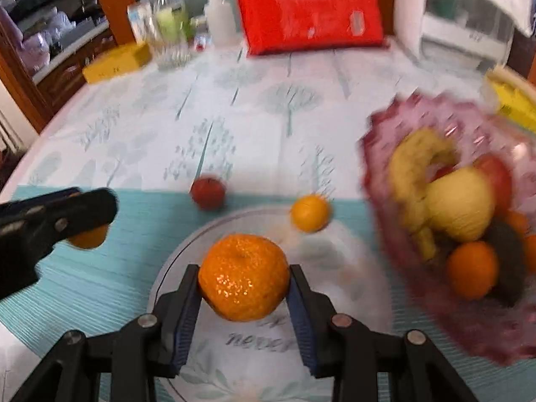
[request] From this photo, how wide is the mandarin (cm)? Roughly is fine. Number only.
[reply] 4
[request] Would you mind estimating how wide the red fruit is (cm)? Roughly is fine. Number only.
[reply] 3
[request] How far are the red fruit at (206,192) and the dish at (403,272) from each other (cm)? Roughly is fine. Number only.
[reply] 17
